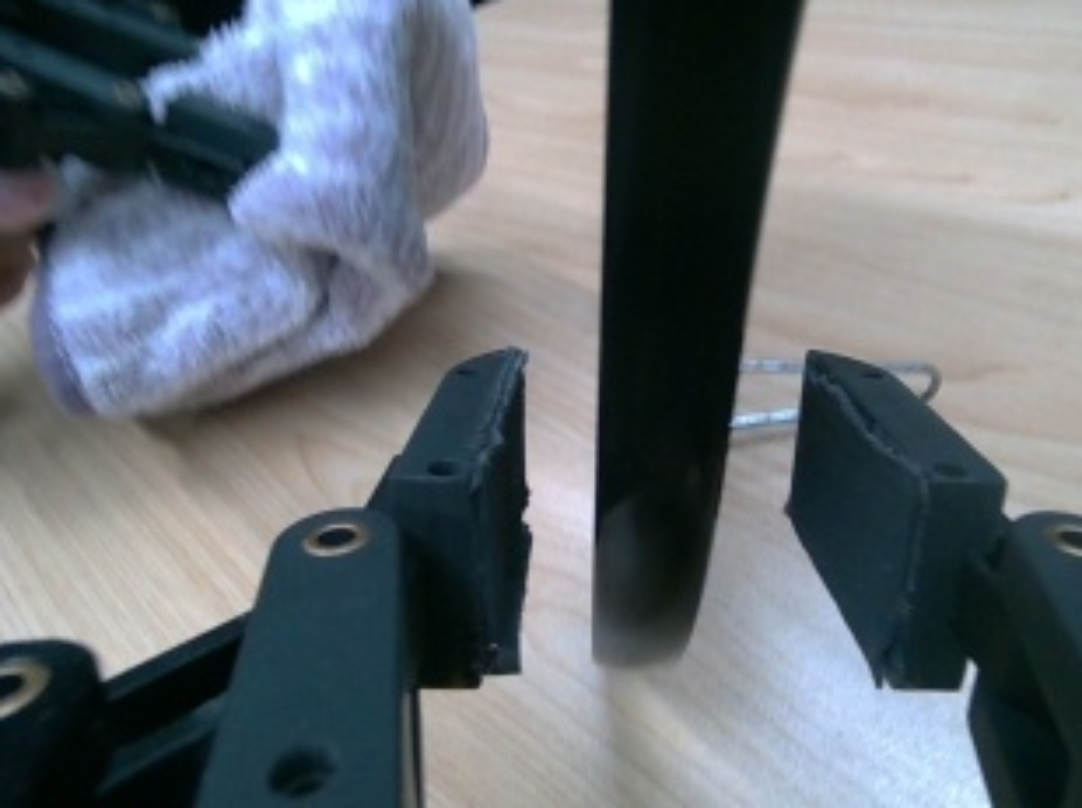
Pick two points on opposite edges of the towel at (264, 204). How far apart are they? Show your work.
Actual span ≈ 15.4 cm
Edge pixels: (56, 399), (470, 12)
Apparent span = sqrt((470 - 56)^2 + (399 - 12)^2) = 567 px
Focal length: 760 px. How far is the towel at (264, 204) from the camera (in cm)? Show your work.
Depth = focal length * actual span / apparent span = 760 * 15.4 / 567 = 20.6 cm
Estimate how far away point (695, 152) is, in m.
0.07
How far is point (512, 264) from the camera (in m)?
0.28
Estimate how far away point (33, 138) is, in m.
0.17
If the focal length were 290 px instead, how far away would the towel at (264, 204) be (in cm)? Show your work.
Depth = focal length * actual span / apparent span = 290 * 15.4 / 567 = 7.9 cm
